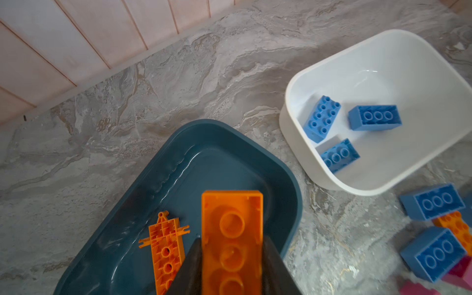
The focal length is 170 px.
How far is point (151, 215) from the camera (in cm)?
22.0
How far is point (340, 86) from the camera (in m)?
0.285
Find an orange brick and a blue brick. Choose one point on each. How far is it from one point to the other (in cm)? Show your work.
Orange brick: at (231, 209), depth: about 8.3 cm
Blue brick: at (318, 124), depth: about 24.6 cm
Offset in the image plane: about 14.6 cm
Depth offset = 24.6 - 8.3 = 16.3 cm
Distance = sqrt(offset in the image plane^2 + depth offset^2) = sqrt(14.6^2 + 16.3^2) = 21.9 cm
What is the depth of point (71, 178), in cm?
23.7
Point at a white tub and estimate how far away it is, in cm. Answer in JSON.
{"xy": [392, 70], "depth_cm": 28.0}
